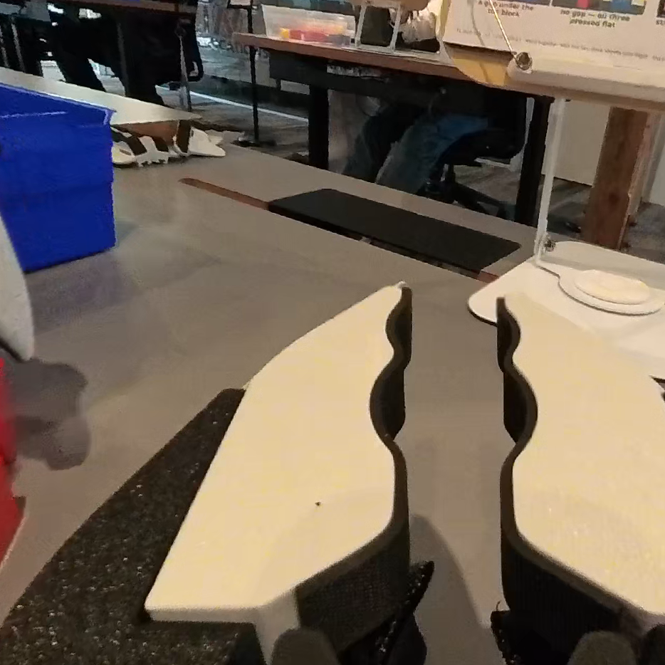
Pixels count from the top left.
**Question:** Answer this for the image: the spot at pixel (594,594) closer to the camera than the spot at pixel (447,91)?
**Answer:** yes

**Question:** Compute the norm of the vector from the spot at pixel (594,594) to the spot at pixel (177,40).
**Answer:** 395.8 cm

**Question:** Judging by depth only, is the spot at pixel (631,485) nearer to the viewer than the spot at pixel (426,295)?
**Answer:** yes

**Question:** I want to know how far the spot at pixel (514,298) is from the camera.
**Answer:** 11.4 cm

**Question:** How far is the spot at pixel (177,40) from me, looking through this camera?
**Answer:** 354.3 cm

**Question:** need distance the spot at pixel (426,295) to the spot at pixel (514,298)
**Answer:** 32.1 cm

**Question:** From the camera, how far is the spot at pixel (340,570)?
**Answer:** 6.7 cm

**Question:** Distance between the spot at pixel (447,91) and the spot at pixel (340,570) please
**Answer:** 191.9 cm

